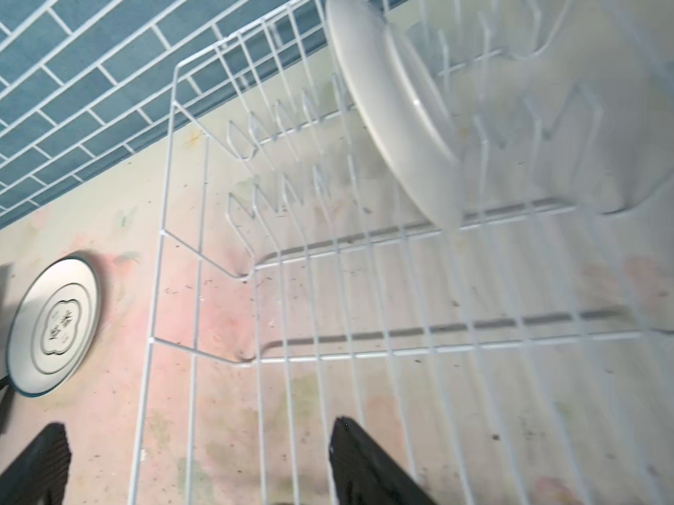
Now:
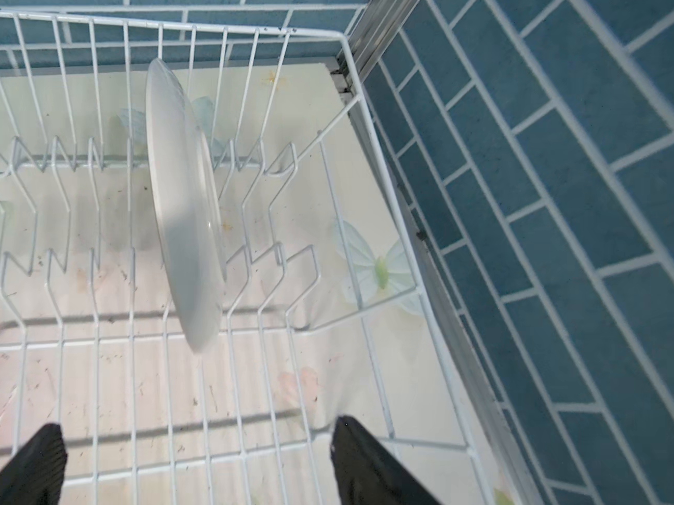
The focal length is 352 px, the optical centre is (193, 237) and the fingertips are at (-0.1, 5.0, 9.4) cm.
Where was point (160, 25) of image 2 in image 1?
out of view
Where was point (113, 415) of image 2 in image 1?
[364, 318]
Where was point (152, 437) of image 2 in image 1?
[407, 336]
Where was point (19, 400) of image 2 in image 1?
[284, 308]
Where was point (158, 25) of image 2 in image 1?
out of view
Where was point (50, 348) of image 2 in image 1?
[300, 266]
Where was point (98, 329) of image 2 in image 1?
[338, 248]
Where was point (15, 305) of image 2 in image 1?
[273, 242]
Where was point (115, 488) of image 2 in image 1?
[376, 377]
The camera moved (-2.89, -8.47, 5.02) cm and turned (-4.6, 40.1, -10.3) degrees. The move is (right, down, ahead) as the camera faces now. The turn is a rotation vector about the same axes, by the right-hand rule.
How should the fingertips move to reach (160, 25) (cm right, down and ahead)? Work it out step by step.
Match in image 1: out of view, so can't triangulate
Estimated depth ≈ 26.6 cm
Right of the camera ≈ -2.5 cm
Down from the camera ≈ -15.1 cm
From the fingertips = (right, down, depth) - fingertips = (-2.5, -15.1, 26.6) - (-0.1, 5.0, 9.4) = (-2.4, -20.1, 17.2) cm
Between the fingers? no
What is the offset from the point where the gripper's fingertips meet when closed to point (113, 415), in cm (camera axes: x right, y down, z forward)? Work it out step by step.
Match in image 1: (364, 318)
Lens distortion: small
Corrected for the turn = (364, 318) rotated by (4.6, -40.1, 10.3) degrees = (91, 289)
Disparity in y = 289 - 415 = -126 px
Pixels from centre = 289 - 237 = 52 px
Depth = (focal length * move down - pixels from centre * move ahead) / disparity = (352 * (-8.47) - 52 * 5.02) / (-126) = (-2981.44 - 261.04) / (-126) = -3242.48 / (-126) = 25.7 cm
Right of the camera ≈ -5.9 cm
Down from the camera ≈ 12.2 cm
From the fingertips = (right, down, depth) - fingertips = (-5.9, 12.2, 25.7) - (-0.1, 5.0, 9.4) = (-5.8, 7.2, 16.3) cm
Between the fingers? no
